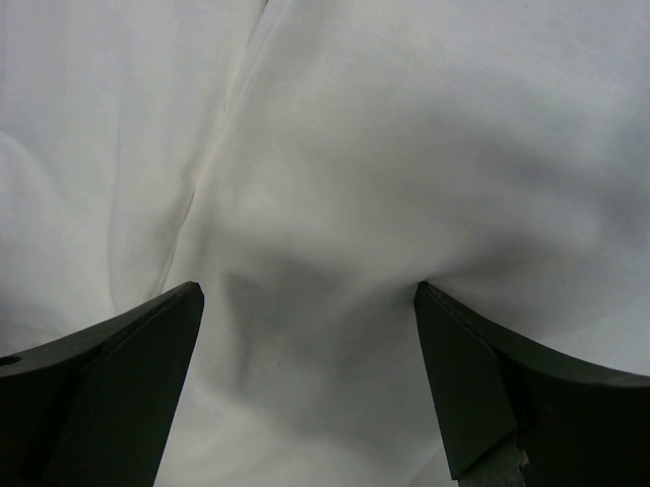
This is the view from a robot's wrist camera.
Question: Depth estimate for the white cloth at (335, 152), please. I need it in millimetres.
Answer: The camera is 142 mm from the white cloth at (335, 152).

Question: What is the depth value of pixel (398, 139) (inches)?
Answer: About 5.3 in.

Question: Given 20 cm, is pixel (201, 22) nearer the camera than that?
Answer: yes

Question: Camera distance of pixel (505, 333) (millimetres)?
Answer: About 97 mm from the camera.

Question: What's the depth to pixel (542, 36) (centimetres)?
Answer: Its depth is about 11.5 cm.

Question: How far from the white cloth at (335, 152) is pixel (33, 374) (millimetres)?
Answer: 108 mm or so.

